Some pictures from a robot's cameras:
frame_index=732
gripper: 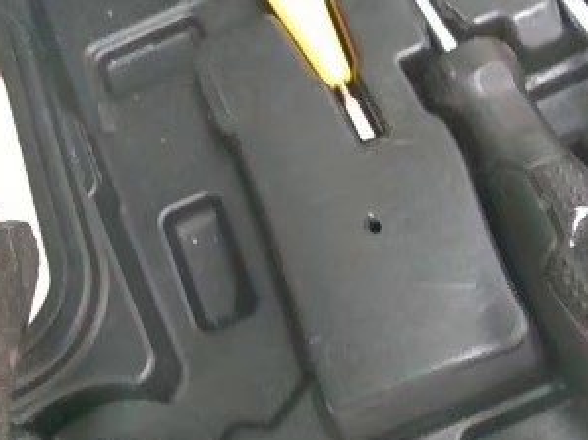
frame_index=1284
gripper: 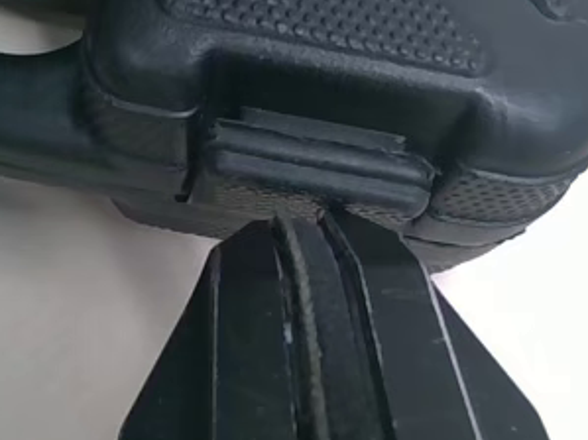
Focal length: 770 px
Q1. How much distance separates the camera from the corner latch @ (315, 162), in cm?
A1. Looks like 9.8cm.

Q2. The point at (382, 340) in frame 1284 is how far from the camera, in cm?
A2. 6.6cm, roughly.

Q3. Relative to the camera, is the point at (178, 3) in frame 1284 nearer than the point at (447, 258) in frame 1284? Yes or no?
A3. yes

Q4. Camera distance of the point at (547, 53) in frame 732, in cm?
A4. 16.7cm from the camera.

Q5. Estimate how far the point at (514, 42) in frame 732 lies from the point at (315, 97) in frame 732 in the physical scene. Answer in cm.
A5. About 4.5cm.

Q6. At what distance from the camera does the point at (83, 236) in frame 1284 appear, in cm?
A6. It's roughly 13.3cm from the lens.

